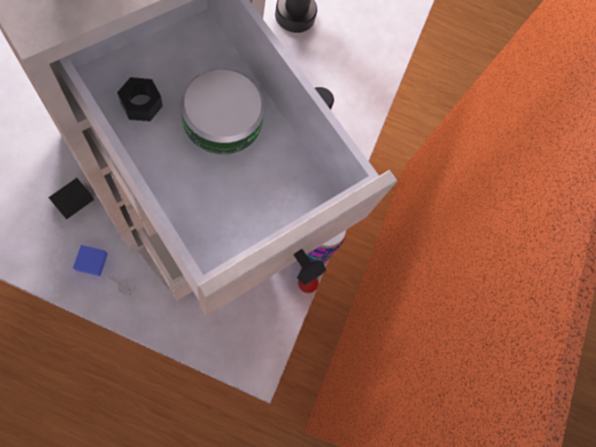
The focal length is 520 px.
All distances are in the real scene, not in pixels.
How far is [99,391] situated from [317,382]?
0.764m

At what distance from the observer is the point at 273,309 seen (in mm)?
1003

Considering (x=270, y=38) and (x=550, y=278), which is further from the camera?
(x=550, y=278)

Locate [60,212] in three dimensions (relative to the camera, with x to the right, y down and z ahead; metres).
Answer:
(-0.445, -0.021, 0.958)

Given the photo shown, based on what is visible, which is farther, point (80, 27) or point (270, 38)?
point (270, 38)

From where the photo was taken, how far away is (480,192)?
1.141 meters

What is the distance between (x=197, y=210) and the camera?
518 millimetres

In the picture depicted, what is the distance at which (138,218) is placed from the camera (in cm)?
82.3

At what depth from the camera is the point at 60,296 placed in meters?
0.947

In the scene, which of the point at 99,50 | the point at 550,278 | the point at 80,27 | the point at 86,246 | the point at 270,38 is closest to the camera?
the point at 80,27

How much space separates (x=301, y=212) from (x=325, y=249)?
389 millimetres

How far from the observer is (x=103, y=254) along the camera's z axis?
96.0 centimetres

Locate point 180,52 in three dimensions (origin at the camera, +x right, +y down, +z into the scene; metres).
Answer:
(-0.130, -0.189, 0.572)

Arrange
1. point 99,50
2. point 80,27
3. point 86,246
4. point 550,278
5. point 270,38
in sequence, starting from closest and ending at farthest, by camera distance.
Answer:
1. point 80,27
2. point 270,38
3. point 99,50
4. point 550,278
5. point 86,246

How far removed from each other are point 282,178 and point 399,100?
1.903m

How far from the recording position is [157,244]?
0.984 metres

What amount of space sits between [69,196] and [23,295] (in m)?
1.057

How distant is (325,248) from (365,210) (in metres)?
0.421

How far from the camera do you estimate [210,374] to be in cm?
94.7

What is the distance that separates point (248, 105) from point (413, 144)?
1.836 meters

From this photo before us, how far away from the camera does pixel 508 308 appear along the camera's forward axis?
790 millimetres

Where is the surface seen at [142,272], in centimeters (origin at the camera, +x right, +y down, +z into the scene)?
(-29.8, 9.4, 98.5)
